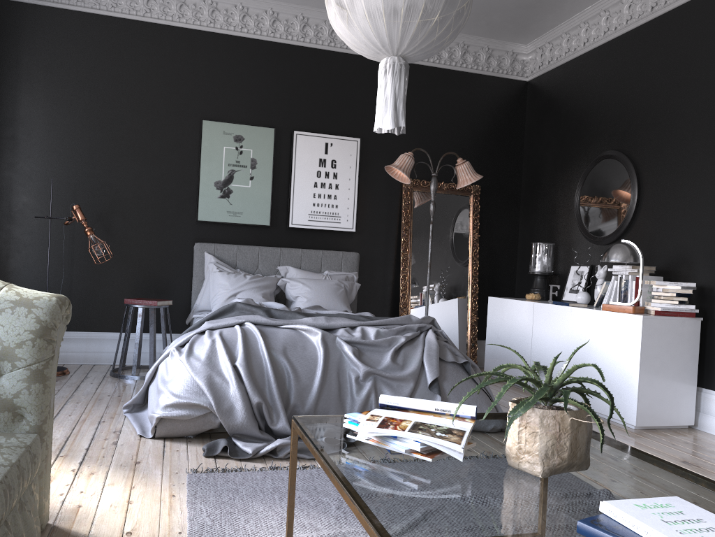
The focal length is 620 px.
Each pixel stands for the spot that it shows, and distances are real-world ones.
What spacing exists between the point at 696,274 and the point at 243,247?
4256 mm

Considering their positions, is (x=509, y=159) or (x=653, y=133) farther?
(x=509, y=159)

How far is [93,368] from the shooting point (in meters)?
6.06

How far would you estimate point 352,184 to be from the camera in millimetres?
6972

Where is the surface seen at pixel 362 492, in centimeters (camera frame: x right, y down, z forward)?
(1, 53, 155)

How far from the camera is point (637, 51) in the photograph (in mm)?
5795

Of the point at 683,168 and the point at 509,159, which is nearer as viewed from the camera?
the point at 683,168

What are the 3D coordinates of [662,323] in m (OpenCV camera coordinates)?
(2.32, 0.32, 4.72)

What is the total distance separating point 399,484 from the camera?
1.62 meters

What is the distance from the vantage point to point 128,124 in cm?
633

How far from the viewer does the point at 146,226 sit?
6.41 meters

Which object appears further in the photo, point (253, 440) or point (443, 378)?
point (443, 378)

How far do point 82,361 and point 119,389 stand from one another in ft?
4.35

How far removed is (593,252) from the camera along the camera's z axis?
6270mm

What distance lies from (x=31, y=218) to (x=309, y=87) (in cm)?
317

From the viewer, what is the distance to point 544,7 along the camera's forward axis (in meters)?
6.38

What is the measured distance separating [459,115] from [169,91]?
3297 mm

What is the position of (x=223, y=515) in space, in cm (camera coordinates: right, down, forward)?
(-59, 103, 272)

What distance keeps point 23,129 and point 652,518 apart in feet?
21.1

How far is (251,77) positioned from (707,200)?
180 inches

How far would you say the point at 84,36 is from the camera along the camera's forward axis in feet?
20.3

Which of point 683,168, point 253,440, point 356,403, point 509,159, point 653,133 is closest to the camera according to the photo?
point 253,440

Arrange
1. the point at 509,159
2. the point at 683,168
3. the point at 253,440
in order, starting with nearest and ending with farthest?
1. the point at 253,440
2. the point at 683,168
3. the point at 509,159
